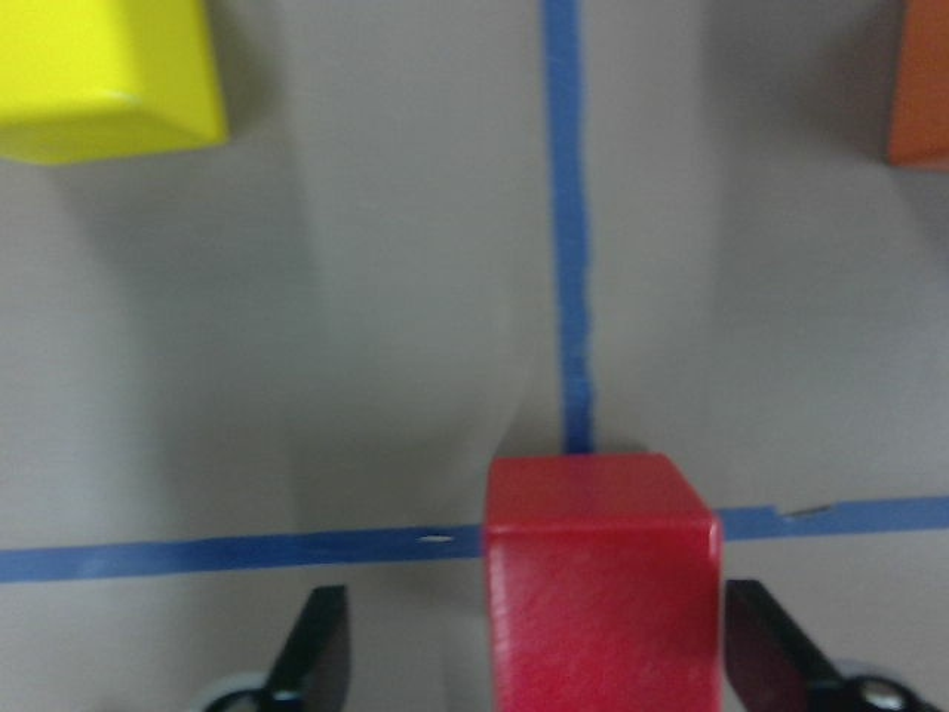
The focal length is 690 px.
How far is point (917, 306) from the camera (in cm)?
18.5
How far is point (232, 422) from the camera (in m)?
0.19
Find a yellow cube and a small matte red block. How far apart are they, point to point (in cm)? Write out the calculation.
Yellow cube: pixel (104, 77), depth ≈ 12.4 cm
Small matte red block: pixel (604, 545), depth ≈ 14.3 cm
Gap in the image plane ≈ 13.0 cm
Depth gap = 14.3 − 12.4 = 1.9 cm
Straight-line distance = √(gap in the image plane² + depth gap²) = √(13.0² + 1.9²) = 13.1 cm
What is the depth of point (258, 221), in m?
0.18
